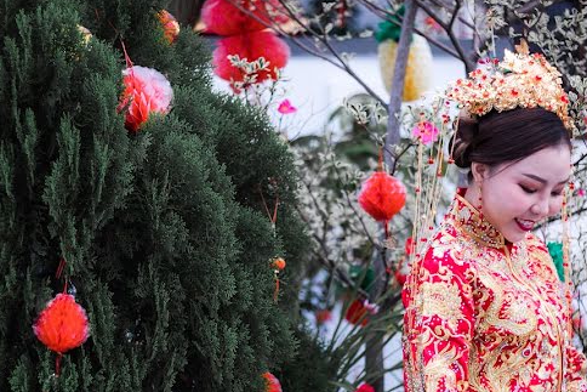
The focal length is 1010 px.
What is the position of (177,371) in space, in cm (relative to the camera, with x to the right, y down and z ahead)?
(-26, 39, 224)

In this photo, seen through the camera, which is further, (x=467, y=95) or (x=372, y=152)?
(x=372, y=152)

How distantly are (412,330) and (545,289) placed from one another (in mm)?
353

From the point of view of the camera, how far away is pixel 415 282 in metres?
2.10

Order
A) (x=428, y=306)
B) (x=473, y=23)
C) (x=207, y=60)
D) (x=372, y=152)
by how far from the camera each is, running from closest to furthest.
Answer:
(x=428, y=306), (x=207, y=60), (x=473, y=23), (x=372, y=152)

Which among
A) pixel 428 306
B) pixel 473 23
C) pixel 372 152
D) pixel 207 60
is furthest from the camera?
pixel 372 152

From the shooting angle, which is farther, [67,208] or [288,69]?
[288,69]

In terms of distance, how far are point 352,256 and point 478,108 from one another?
230 centimetres

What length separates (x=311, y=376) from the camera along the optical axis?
2743 millimetres

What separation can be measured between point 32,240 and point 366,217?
2072 mm

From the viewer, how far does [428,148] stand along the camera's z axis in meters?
3.48

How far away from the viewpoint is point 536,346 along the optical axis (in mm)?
2061

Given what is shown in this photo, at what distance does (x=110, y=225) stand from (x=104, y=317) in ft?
0.78

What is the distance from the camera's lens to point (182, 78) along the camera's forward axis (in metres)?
2.68

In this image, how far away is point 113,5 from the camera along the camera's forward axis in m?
2.52

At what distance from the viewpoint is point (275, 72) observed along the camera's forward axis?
3618mm

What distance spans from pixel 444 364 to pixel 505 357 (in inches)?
7.8

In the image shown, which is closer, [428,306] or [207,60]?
[428,306]

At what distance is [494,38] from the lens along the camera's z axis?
3.31m

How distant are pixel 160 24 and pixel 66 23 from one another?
1.20ft

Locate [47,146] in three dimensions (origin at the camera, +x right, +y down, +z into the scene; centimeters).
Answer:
(-54, -11, 222)

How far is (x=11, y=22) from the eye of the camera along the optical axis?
228cm

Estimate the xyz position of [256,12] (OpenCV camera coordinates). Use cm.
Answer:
(-14, -70, 391)
